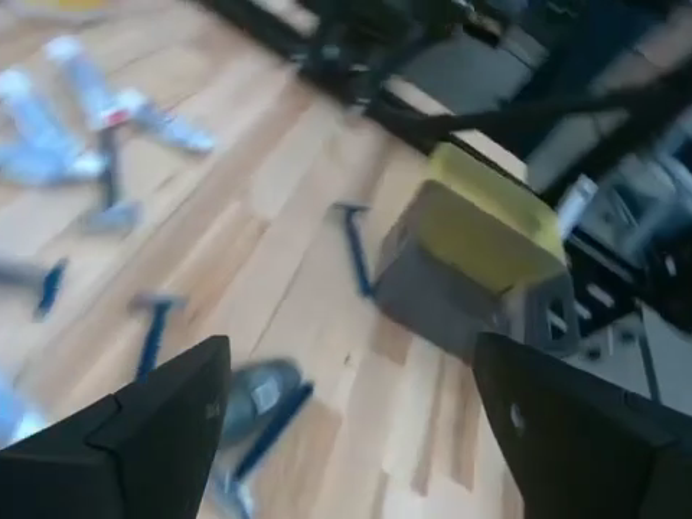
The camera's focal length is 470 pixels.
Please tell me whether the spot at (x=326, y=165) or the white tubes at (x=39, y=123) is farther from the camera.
spot at (x=326, y=165)

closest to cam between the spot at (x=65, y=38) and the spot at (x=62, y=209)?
spot at (x=62, y=209)

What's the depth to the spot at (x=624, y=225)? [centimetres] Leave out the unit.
204.2

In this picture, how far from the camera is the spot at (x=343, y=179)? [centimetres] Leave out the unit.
57.1

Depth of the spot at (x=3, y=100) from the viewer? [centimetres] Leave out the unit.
39.2

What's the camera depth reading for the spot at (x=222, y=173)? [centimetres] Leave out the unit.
47.4

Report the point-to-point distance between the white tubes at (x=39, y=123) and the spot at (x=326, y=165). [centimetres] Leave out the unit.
30.4

